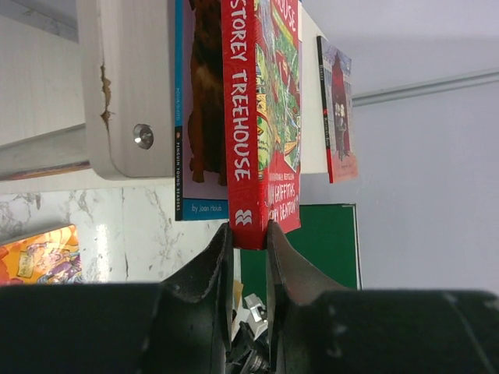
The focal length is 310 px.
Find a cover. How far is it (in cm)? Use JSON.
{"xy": [335, 65], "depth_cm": 44.0}
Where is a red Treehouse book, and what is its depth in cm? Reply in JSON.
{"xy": [260, 35], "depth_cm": 13.2}
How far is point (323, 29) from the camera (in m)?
0.506
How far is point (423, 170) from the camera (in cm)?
81.0
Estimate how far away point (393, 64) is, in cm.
67.0
